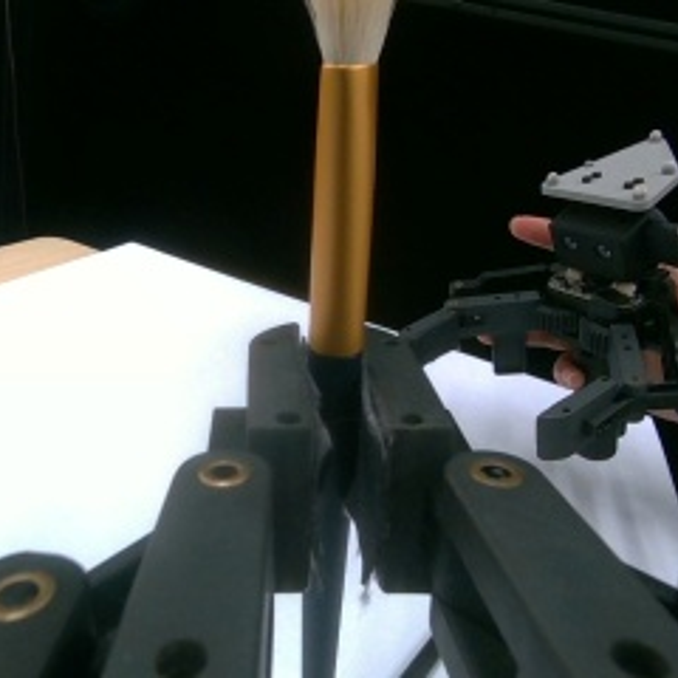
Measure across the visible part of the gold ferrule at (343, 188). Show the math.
Real size ~ 4.1 cm
Endpoints: (337, 355), (349, 67)
Apparent size = sqrt((349 - 337)**2 + (355 - 67)**2) = 288 px
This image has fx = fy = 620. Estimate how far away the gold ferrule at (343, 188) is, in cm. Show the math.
Distance = focal length * real size / apparent size = 620 * 4.1 / 288 = 8.8 cm
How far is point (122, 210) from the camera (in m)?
1.347
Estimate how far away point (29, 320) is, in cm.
43.5
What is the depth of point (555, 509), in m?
0.064
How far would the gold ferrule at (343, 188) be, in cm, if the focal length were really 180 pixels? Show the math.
Distance = focal length * real size / apparent size = 180 * 4.1 / 288 = 2.6 cm
